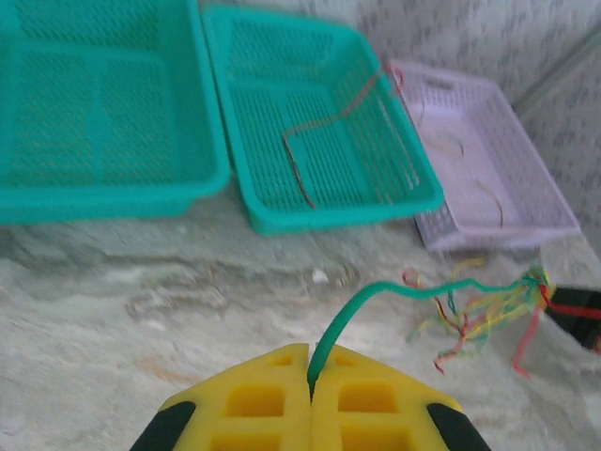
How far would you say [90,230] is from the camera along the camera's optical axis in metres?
0.405

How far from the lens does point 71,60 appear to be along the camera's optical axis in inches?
19.86

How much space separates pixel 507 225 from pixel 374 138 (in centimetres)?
29.6

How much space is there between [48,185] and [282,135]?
313mm

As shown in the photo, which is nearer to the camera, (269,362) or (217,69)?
(269,362)

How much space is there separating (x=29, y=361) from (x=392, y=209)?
0.389 meters

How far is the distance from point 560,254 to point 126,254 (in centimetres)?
70.7

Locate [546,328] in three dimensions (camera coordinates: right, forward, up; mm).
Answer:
(370, 560, -157)

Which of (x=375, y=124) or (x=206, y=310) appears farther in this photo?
(x=375, y=124)

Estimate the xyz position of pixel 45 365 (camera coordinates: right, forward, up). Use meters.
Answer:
(-0.237, 0.332, -0.128)

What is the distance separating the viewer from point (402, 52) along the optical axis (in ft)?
2.292

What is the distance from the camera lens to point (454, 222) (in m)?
0.490

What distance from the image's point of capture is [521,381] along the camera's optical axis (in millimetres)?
497

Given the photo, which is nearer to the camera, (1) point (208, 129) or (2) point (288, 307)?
(1) point (208, 129)

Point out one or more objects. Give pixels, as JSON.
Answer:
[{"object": "brown cable", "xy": [292, 160]}, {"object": "green cable", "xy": [353, 305]}]

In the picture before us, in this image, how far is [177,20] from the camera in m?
0.508

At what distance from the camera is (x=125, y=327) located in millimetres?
370

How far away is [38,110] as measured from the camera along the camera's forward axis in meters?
0.452
